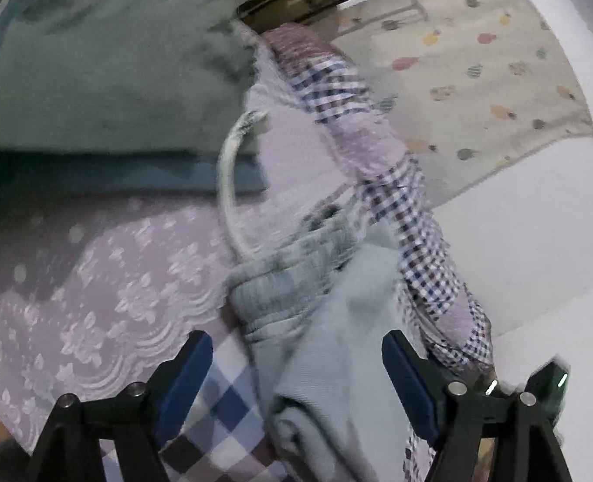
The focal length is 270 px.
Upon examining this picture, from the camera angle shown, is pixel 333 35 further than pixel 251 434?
Yes

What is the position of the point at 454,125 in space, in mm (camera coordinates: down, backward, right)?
(-632, -1151, 832)

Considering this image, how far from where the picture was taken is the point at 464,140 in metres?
1.162

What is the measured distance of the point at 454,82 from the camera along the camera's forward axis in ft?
3.499

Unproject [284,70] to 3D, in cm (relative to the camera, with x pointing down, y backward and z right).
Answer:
(-53.8, -72.3, -3.5)

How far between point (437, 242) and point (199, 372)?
43.86 inches

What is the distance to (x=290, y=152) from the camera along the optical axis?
17.77 inches

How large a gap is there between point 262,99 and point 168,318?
1.381 ft

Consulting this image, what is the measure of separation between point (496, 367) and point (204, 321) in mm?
1850

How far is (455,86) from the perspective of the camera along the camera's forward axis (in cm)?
107.4

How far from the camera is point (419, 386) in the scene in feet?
0.237

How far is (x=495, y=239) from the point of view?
49.64 inches

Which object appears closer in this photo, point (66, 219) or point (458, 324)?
point (66, 219)

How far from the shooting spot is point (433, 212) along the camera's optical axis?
133.3 cm

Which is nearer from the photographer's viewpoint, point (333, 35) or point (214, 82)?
point (214, 82)

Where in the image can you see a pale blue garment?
(323,353)

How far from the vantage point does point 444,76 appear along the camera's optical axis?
1.072 metres

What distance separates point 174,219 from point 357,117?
2.722ft
